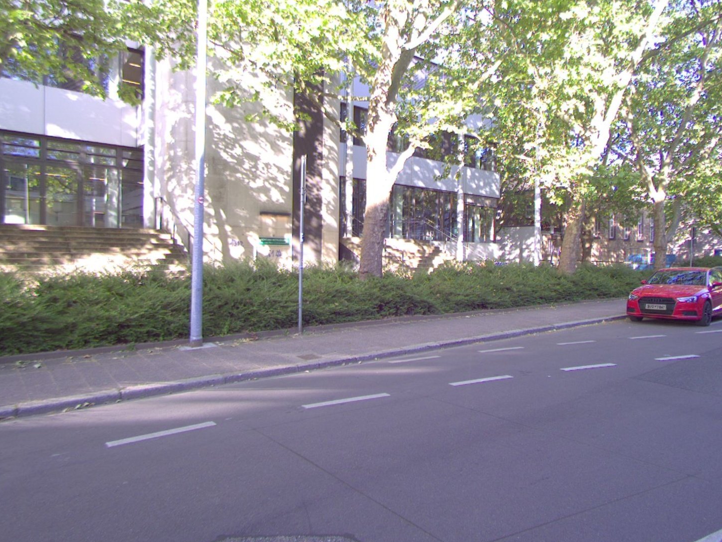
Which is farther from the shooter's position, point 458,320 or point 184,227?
point 184,227

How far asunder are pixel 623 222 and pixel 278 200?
40150 mm

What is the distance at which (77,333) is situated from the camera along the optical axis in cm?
733

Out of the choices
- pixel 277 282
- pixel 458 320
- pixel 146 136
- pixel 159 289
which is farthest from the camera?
pixel 146 136

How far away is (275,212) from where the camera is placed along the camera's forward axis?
1799cm

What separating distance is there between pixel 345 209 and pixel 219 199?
6129 millimetres

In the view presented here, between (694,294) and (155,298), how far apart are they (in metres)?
12.0

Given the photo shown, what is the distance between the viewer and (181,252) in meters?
16.6

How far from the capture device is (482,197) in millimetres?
33433

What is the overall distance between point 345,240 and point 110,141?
9.78 metres

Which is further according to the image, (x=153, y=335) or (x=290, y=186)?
(x=290, y=186)

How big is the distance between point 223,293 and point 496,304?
755 cm

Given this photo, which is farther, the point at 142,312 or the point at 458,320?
the point at 458,320

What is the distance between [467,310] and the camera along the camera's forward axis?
1261 cm

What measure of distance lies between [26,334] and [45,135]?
46.1 ft

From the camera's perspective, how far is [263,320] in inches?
359

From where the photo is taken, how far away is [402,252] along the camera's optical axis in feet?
69.8

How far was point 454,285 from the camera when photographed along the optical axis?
43.2 ft

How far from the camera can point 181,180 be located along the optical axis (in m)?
16.6

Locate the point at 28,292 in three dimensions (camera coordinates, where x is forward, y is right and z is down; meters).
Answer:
(7.66, -5.06, 0.31)

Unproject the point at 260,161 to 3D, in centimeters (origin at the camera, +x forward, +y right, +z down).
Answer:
(1767, -357, -376)

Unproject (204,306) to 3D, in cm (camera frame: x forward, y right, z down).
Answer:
(898, -281, 60)

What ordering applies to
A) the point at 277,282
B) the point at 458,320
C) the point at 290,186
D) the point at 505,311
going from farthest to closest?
the point at 290,186 > the point at 505,311 > the point at 458,320 > the point at 277,282
